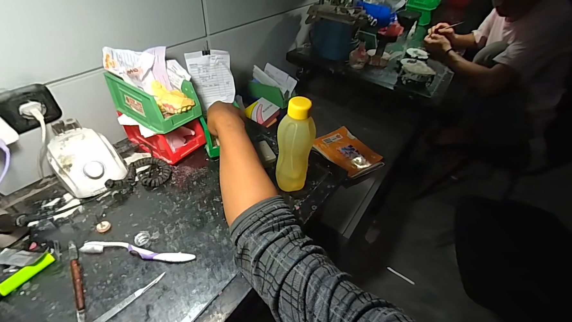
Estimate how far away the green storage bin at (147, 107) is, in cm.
55.0
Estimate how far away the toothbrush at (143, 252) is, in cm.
43.8
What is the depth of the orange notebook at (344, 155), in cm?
90.0
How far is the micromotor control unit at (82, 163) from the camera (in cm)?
53.2
